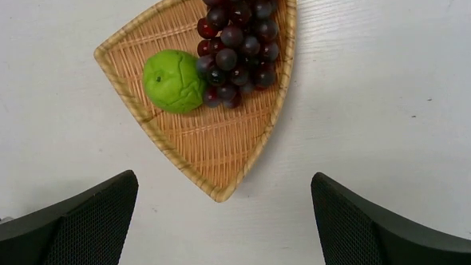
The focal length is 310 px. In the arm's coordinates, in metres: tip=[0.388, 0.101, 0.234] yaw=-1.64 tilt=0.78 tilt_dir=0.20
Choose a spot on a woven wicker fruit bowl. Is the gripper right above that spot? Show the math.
Woven wicker fruit bowl: at (215, 144)
Where the gripper would land: (279, 130)
Offset right in the image ≈ -0.068 m
Offset up in the image ≈ -0.015 m
Image right, in the arm's axes = (cos(yaw), sin(yaw)) = (cos(-1.64), sin(-1.64)) = (-0.069, -0.998)
Image up, in the arm's axes = (-sin(yaw), cos(yaw)) = (0.998, -0.069)
Move = offset right × image right + offset up × image up = -0.068 × (-0.069, -0.998) + (-0.015) × (0.998, -0.069) = (-0.010, 0.069) m
Target = tip + move = (0.388, 0.101) + (-0.010, 0.069) = (0.378, 0.170) m
Length of the move = √((-0.010)² + 0.069²) = 0.070 m
Lined up (within 0.02 m)? 0.070 ≥ 0.02, so no
